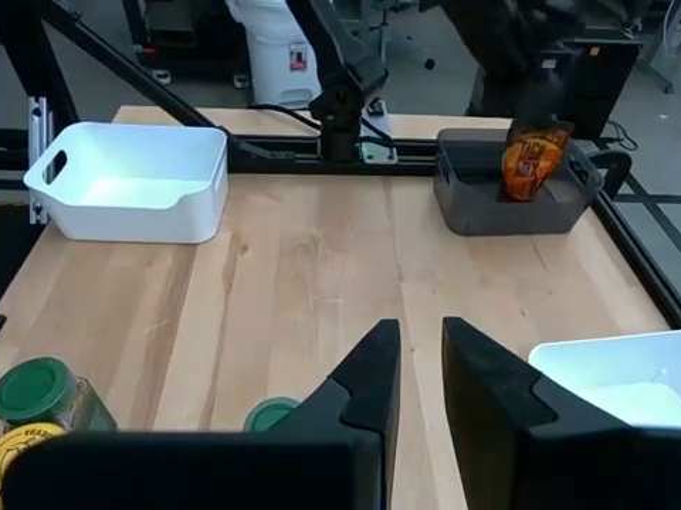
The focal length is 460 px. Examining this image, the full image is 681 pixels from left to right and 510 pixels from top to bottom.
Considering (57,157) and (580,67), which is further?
(580,67)

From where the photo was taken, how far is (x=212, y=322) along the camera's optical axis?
48.1 cm

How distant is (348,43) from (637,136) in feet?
8.539

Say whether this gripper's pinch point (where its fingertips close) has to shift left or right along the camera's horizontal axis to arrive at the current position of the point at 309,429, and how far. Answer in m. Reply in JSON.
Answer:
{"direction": "left", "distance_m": 0.022}

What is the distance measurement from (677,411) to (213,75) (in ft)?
8.967

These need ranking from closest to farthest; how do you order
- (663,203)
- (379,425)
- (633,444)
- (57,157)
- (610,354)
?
(633,444) → (379,425) → (610,354) → (57,157) → (663,203)

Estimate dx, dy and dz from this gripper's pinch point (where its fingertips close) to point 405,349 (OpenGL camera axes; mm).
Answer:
(48, -77, -356)

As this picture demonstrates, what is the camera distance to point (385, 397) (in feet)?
0.221

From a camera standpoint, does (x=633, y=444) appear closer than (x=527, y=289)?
Yes

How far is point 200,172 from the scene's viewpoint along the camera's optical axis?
62.0 centimetres

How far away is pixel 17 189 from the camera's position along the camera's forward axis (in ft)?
2.089

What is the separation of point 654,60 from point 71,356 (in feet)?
13.664

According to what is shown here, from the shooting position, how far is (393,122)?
30.71 inches

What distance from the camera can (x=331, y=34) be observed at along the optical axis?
56.5 centimetres

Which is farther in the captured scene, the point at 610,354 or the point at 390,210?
the point at 390,210

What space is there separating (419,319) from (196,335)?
0.229 m

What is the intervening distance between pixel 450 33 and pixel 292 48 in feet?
5.729

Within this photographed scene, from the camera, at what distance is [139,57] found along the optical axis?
8.475 feet

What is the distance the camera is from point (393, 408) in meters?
0.073

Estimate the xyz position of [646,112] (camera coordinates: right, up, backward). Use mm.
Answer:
(1916, 895, -2740)

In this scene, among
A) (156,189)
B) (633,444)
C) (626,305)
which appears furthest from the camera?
(156,189)

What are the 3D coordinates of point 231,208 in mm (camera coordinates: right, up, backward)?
(-140, 60, -610)

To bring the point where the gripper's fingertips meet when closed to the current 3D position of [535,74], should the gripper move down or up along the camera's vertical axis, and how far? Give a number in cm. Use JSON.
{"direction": "up", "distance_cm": 21.3}

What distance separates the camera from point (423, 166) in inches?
26.54

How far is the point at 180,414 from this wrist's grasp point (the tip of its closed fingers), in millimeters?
360

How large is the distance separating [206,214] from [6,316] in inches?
8.60

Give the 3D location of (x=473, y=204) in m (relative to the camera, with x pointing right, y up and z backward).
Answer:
(0.163, 0.062, -0.553)
